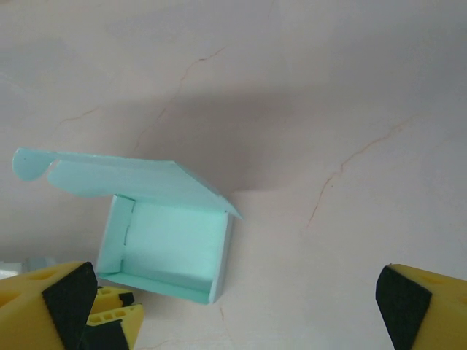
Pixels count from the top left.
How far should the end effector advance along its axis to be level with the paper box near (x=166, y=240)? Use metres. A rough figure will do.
about 0.23 metres
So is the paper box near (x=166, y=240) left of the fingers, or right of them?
left
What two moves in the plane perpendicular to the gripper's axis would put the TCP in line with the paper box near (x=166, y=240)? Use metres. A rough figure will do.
0.09 metres left, then 0.18 metres down
